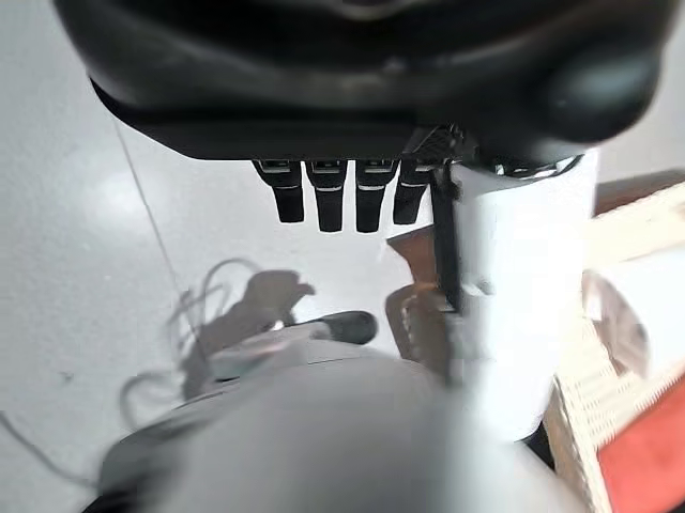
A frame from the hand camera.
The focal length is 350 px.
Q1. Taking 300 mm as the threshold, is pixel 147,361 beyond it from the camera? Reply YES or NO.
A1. YES

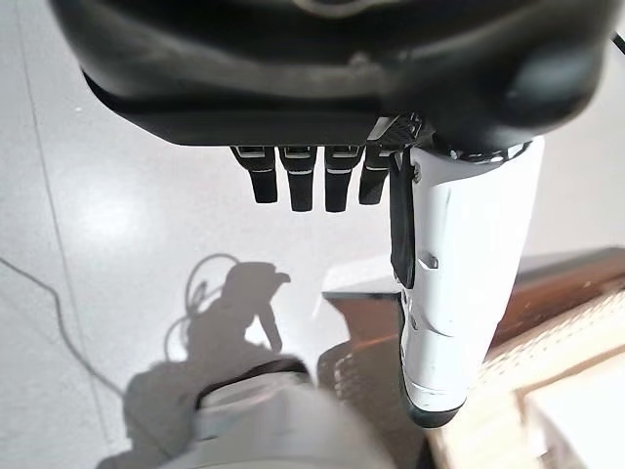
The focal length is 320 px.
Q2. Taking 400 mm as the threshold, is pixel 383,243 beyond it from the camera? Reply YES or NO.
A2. YES

